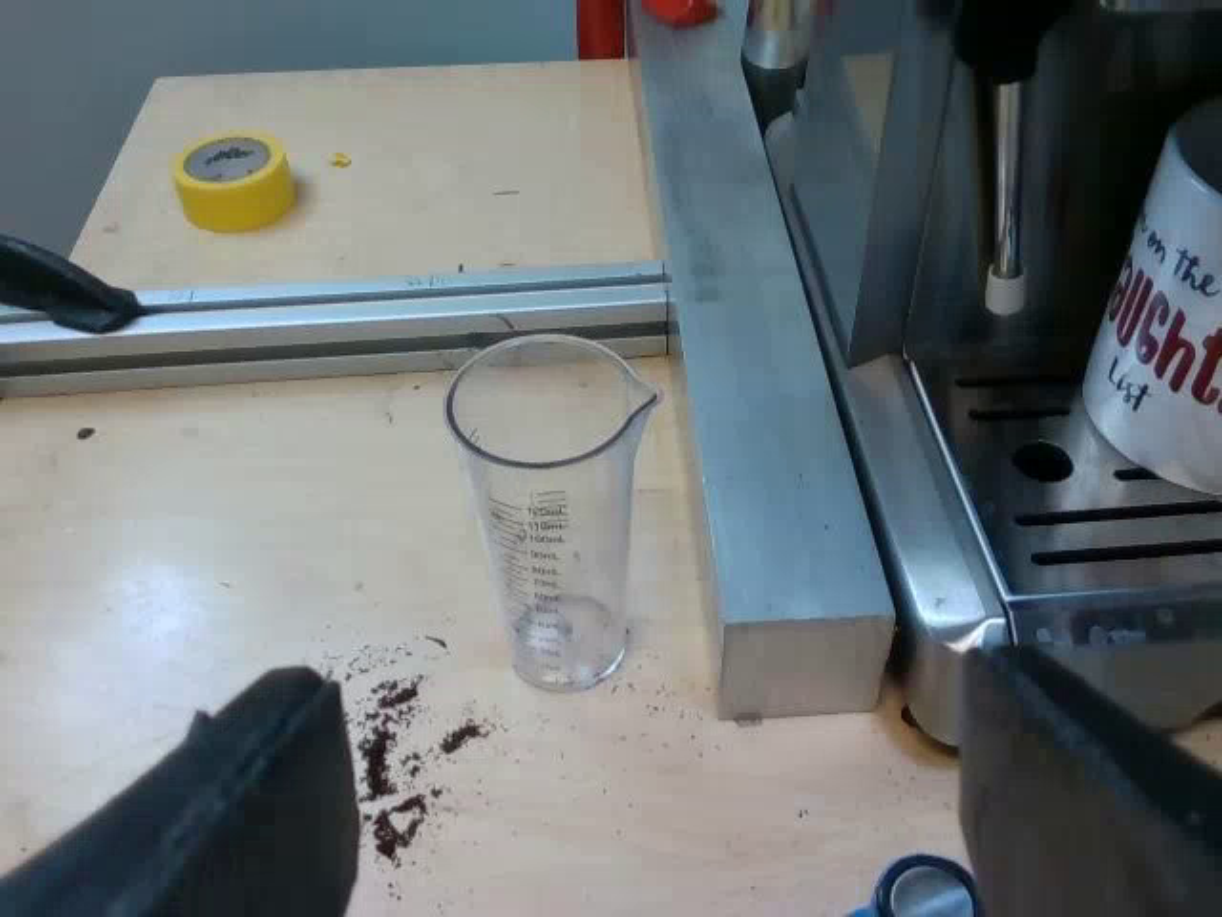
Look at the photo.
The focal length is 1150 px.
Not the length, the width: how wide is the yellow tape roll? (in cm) 5 cm
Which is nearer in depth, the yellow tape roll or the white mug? the white mug
